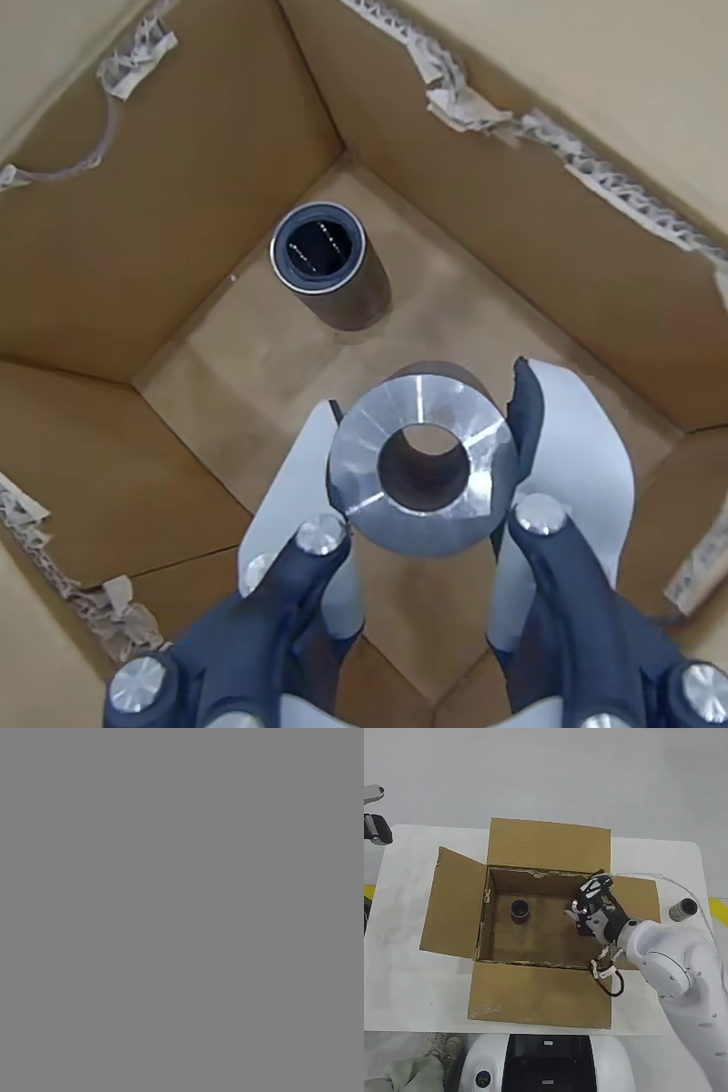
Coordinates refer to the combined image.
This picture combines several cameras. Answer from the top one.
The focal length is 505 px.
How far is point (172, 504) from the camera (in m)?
0.257
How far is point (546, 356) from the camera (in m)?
0.302
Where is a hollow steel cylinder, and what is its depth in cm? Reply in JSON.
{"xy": [374, 501], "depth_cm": 9.8}
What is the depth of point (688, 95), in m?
0.148
